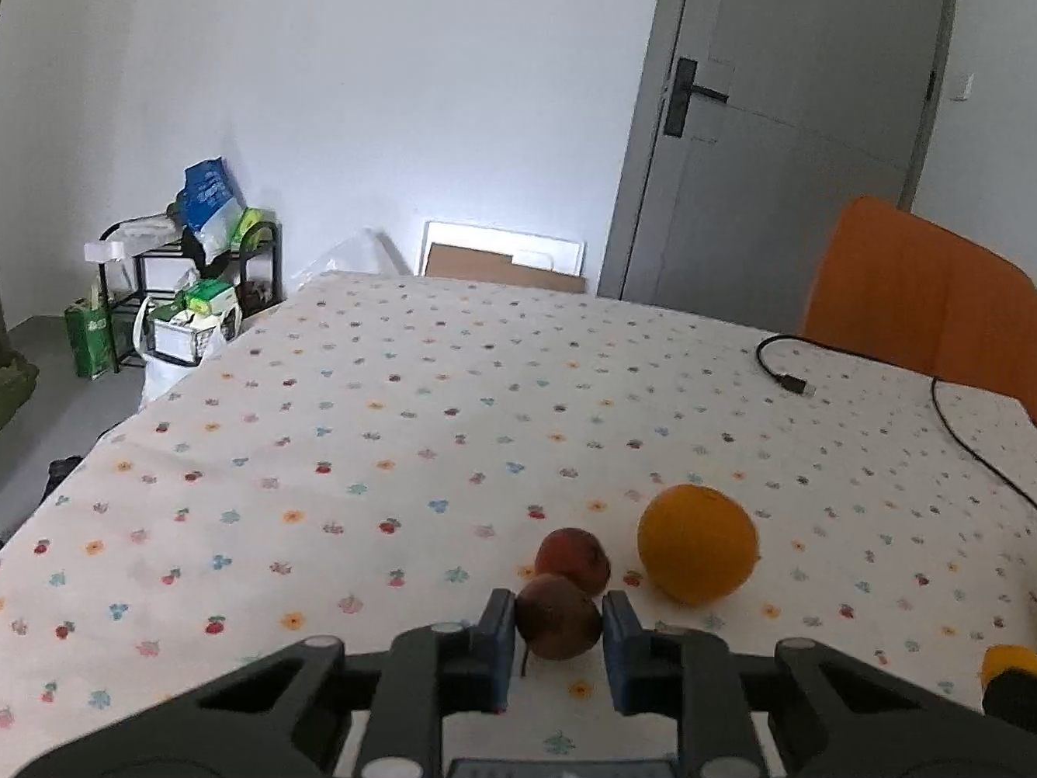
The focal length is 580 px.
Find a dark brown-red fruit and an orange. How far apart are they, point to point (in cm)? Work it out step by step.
Dark brown-red fruit: pixel (570, 553), depth: about 18.0 cm
Orange: pixel (695, 539), depth: about 18.3 cm
Difference in the image plane: about 4.0 cm
Depth difference = 18.3 - 18.0 = 0.3 cm
Straight-line distance = sqrt(difference in the image plane^2 + depth difference^2) = sqrt(4.0^2 + 0.3^2) = 4.0 cm
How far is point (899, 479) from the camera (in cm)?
30.1
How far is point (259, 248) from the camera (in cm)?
144.8
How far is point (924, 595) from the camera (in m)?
0.22
